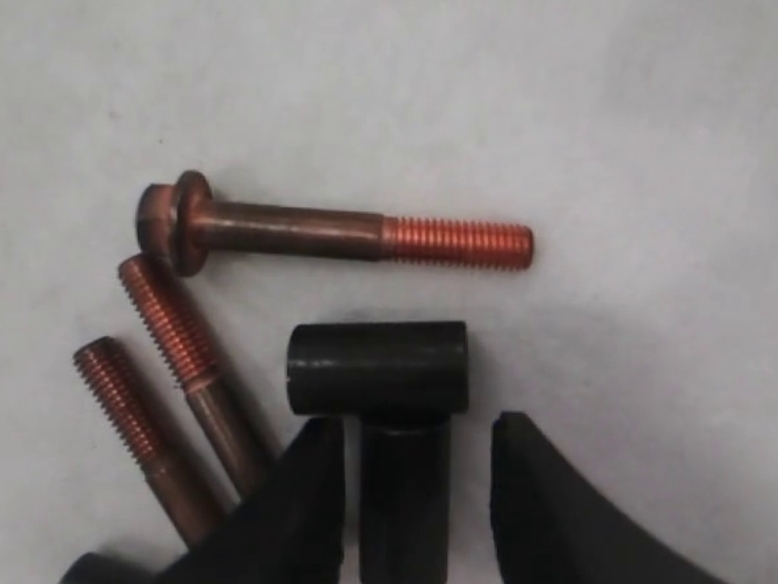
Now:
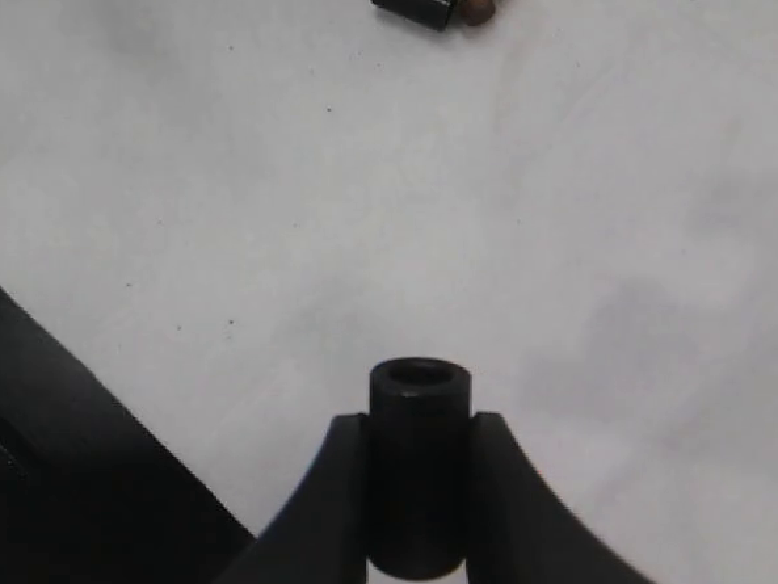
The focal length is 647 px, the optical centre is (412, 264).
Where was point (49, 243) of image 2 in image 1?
out of view
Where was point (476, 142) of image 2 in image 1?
out of view
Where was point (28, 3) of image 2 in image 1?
out of view
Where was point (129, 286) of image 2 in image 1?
out of view
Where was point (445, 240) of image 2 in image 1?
out of view
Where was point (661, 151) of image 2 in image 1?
out of view
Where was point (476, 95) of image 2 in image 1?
out of view
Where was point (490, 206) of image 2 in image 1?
out of view
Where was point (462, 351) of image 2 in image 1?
out of view
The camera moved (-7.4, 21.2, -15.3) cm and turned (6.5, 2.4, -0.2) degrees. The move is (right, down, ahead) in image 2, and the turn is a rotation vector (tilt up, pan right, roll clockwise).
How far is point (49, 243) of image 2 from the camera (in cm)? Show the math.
In image 1: out of view, so can't triangulate
Depth by eye: about 29.4 cm
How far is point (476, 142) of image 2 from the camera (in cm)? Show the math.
In image 1: out of view, so can't triangulate
Depth by eye: about 29.1 cm
